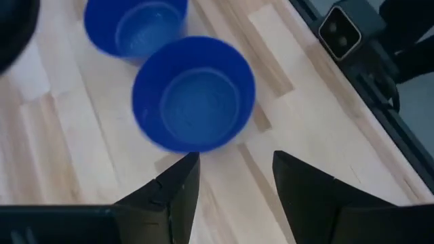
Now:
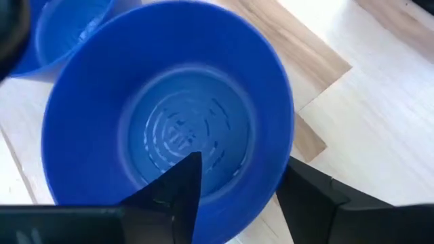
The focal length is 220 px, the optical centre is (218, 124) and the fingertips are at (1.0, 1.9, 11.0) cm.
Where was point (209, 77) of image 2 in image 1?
[218, 77]
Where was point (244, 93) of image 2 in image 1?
[236, 88]
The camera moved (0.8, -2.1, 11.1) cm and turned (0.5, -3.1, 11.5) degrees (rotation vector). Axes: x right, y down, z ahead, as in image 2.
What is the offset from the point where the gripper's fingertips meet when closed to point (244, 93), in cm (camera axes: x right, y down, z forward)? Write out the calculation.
Same point in image 1: (236, 88)
Lens distortion: small
Corrected for the turn = (236, 88) rotated by (-0.5, 3.1, -11.5) degrees = (241, 86)
Shift in y = 86 - 93 = -7 px, too small to triangulate
Depth ≈ 13.8 cm
Right of the camera = (x - centre x) · depth / focal length = (244 - 218) · 13.8 / 220 = 1.6 cm
Down from the camera = (y - centre y) · depth / focal length = (93 - 124) · 13.8 / 220 = -1.9 cm
From the fingertips = (right, down, depth) - fingertips = (1.6, -1.9, 13.8) - (1.0, 1.9, 11.0) = (0.6, -3.8, 2.8) cm
Between the fingers? no
